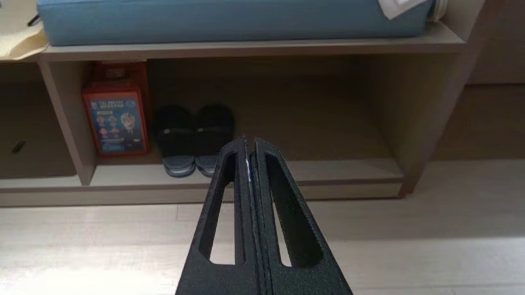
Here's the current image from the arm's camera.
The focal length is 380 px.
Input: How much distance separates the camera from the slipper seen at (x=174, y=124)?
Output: Approx. 104.4 cm
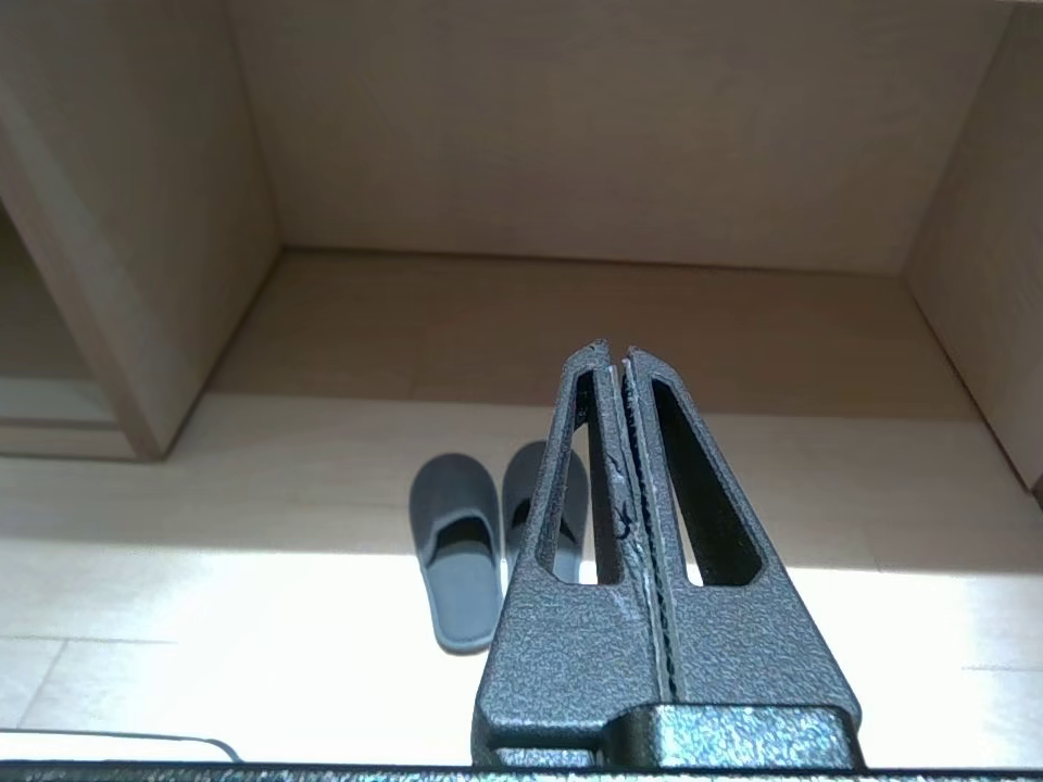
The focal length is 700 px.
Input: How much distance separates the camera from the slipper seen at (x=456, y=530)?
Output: Approx. 84.0 cm
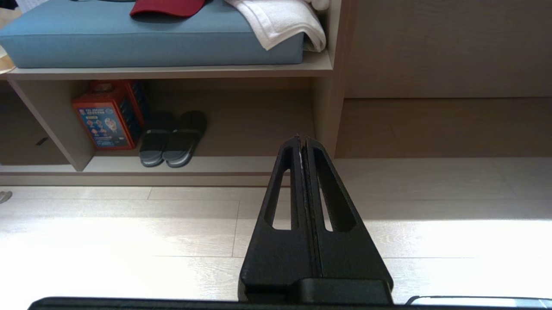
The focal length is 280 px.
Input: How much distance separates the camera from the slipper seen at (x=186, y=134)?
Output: Approx. 99.2 cm
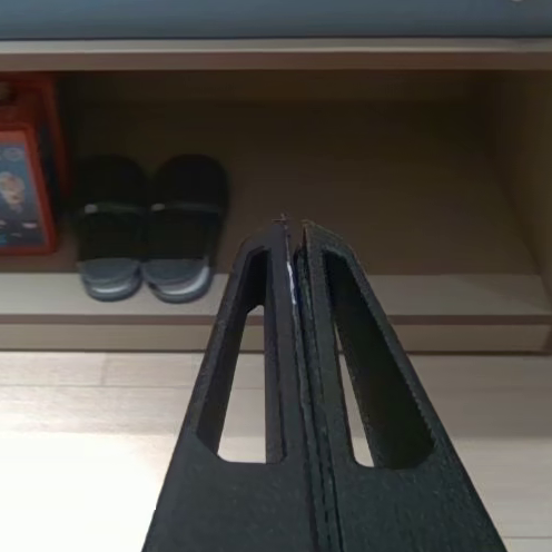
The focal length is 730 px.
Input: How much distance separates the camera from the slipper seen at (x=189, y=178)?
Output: Approx. 105.1 cm
